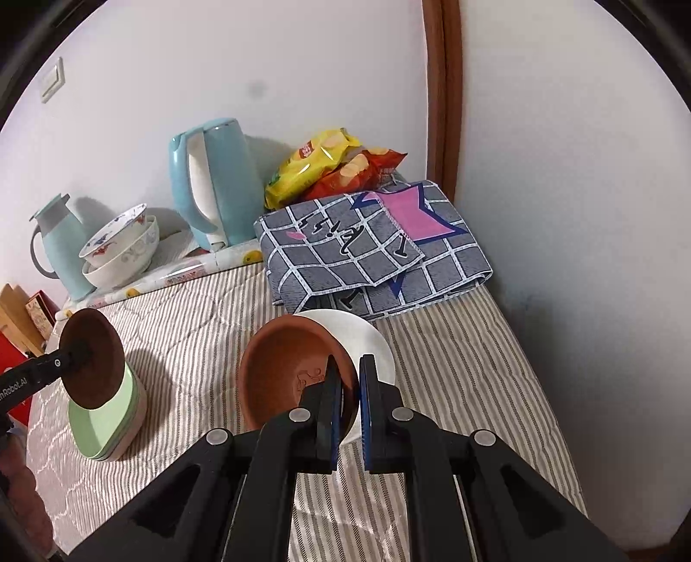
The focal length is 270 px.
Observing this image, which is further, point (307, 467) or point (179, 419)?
point (179, 419)

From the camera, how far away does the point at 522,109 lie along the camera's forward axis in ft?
0.816

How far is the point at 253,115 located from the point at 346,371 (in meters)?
0.486

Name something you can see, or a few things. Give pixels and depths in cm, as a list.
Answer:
- white bowl [367,346]: 22.0 cm

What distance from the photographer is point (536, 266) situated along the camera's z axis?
33.8 centimetres

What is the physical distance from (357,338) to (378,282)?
8.4 centimetres

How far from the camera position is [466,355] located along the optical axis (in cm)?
25.6

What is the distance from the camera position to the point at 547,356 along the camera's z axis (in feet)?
1.106

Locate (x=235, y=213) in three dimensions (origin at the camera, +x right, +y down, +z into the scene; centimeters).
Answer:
(-17.3, -12.1, 35.9)

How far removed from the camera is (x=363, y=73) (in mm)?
363

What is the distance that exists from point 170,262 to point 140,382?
0.837 ft

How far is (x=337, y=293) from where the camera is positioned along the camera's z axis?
0.298 meters

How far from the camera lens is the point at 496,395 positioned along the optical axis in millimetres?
221

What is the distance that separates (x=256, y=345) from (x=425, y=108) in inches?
21.43

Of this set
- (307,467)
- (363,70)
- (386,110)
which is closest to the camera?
(307,467)

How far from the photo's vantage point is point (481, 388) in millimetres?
229

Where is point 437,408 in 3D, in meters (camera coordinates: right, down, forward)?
(0.080, 0.105, 0.222)

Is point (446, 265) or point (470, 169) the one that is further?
point (470, 169)
